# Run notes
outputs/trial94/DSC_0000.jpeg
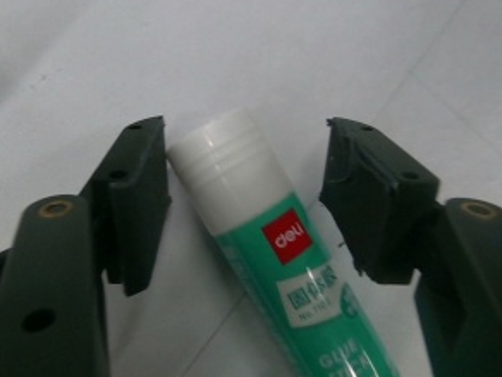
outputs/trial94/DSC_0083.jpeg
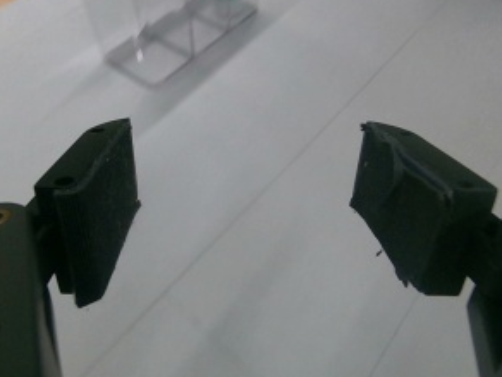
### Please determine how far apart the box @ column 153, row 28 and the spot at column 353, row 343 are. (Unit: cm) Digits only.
20.9

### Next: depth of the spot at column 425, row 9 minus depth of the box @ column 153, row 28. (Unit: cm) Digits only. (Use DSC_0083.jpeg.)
8.3

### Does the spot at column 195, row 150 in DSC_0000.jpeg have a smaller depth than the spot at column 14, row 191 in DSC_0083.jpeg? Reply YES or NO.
YES

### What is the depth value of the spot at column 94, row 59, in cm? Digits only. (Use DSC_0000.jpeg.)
10.4

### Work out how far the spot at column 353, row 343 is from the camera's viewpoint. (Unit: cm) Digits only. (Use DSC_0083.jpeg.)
17.2

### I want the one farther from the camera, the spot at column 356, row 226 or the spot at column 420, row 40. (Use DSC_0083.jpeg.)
spot at column 420, row 40

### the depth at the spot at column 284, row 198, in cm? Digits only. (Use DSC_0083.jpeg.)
20.8

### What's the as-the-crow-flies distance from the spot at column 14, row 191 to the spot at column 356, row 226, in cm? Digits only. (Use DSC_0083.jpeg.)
19.6

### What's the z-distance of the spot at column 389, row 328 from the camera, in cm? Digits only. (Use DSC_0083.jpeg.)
17.7

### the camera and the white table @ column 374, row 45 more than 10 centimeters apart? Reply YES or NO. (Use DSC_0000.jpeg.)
YES

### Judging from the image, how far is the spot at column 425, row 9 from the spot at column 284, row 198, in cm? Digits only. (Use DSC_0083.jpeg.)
22.2

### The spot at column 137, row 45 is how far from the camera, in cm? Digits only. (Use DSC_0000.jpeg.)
10.7

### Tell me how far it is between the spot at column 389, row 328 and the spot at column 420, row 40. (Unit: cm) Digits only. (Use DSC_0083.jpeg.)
21.8

